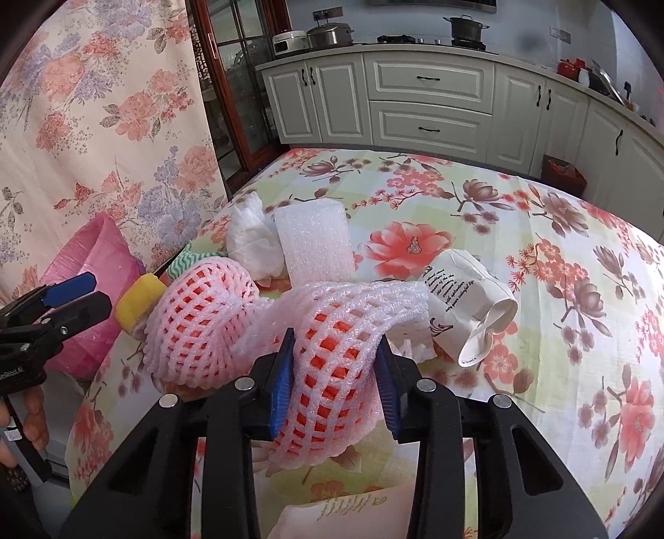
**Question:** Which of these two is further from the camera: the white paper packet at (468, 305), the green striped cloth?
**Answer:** green striped cloth

